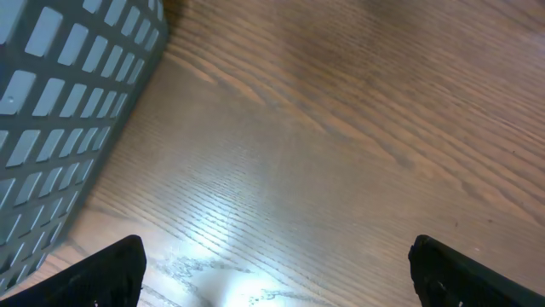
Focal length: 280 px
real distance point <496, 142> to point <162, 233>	39.7 centimeters
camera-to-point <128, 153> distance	31.9 centimeters
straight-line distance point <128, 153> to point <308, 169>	21.0 centimeters
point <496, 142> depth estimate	30.9 centimeters
